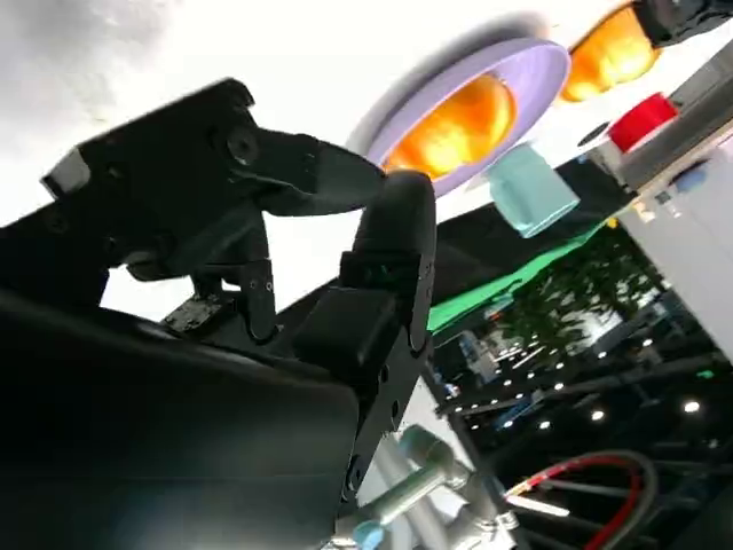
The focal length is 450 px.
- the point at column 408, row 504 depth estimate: 1.34 metres
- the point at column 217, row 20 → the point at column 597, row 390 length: 5.23 metres
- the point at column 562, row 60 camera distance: 0.33 metres
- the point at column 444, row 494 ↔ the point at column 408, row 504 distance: 0.48 metres
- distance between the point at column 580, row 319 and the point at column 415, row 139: 4.53 metres
